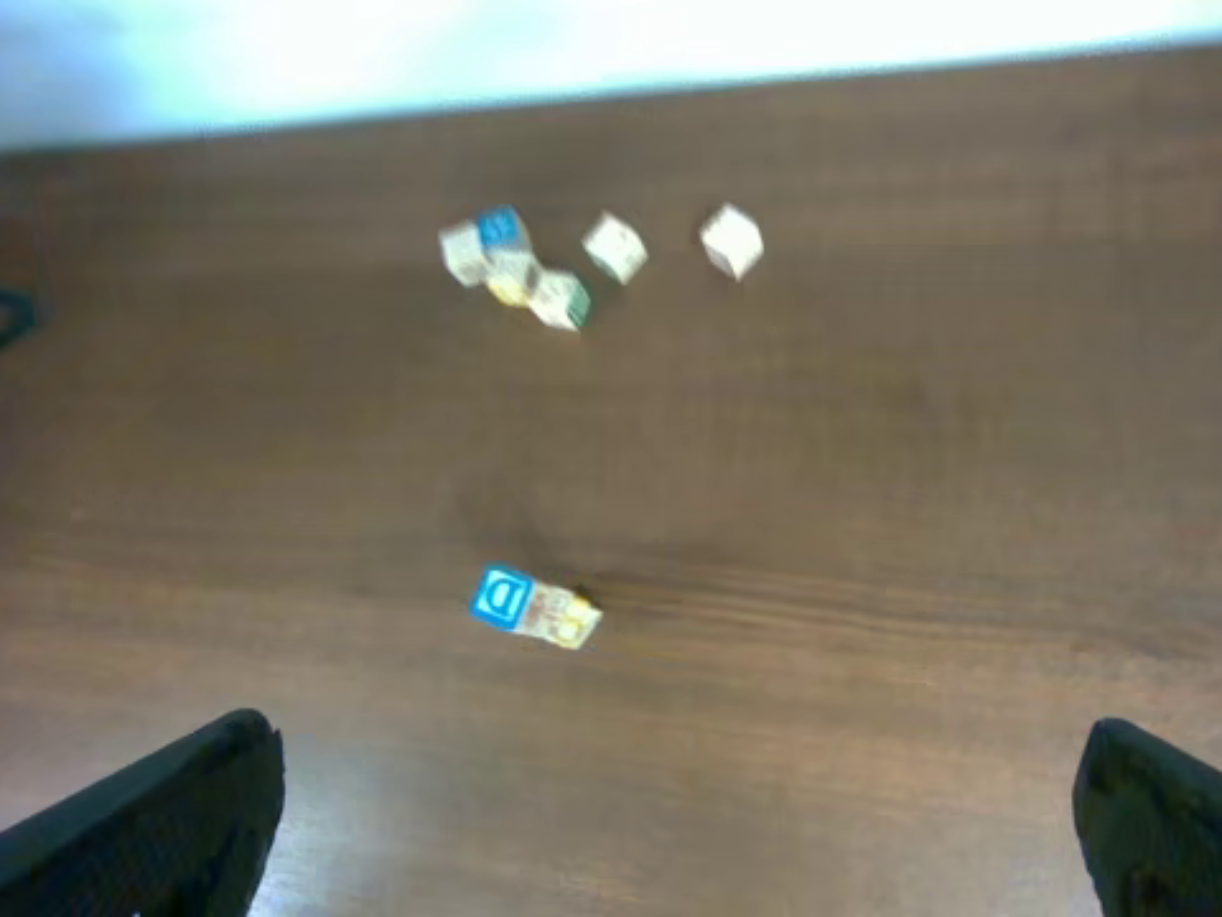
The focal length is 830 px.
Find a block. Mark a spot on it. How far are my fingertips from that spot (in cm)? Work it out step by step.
Where the fingertips would meet: pixel (673, 759), depth ≈ 9.5 cm
Block: pixel (729, 233), depth ≈ 57.9 cm
Forward = object depth - fingertip depth = 57.9 - 9.5 = 48.4 cm
Right of the fingertips ≈ 3.8 cm
Down from the fingertips ≈ -19.1 cm
Straight-line distance = sqrt(forward^2 + right^2 + down^2) = sqrt(48.4^2 + 3.8^2 + (-19.1)^2) = 52.2 cm
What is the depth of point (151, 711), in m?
0.62
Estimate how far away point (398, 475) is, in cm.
62.6
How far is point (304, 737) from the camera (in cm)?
58.3
